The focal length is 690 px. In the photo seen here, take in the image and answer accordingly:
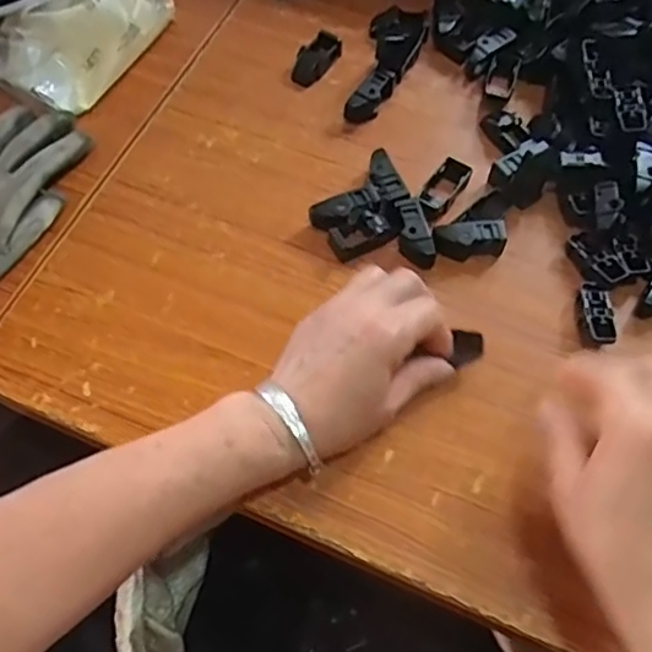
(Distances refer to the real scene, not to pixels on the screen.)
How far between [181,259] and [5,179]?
144mm

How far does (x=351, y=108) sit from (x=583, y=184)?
0.19 m

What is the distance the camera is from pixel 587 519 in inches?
12.80

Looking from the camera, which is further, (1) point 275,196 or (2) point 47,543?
(1) point 275,196

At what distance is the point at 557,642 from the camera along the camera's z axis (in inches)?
14.85

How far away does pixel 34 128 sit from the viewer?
522 millimetres

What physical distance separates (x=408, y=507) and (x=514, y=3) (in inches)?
16.48

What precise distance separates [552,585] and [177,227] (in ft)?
1.13

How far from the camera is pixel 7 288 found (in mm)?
481

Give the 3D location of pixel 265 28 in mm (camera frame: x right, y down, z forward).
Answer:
(-53, -260, 600)

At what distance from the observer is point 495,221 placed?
1.586 feet

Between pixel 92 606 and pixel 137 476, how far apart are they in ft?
0.23

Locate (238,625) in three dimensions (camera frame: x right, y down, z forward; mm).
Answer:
(-69, 237, 543)

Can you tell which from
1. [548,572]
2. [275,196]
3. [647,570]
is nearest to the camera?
[647,570]

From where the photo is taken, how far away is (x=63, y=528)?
0.33 meters

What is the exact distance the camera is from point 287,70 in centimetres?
57.5

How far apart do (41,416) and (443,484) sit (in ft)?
0.85

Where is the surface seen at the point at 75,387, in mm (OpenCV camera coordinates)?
(-164, 40, 448)

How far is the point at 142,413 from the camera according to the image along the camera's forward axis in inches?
17.38

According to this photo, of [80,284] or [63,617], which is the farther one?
[80,284]

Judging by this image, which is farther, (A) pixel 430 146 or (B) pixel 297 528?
(A) pixel 430 146

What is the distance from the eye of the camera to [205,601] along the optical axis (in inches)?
21.79

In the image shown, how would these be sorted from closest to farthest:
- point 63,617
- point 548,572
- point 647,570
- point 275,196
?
point 647,570 < point 63,617 < point 548,572 < point 275,196
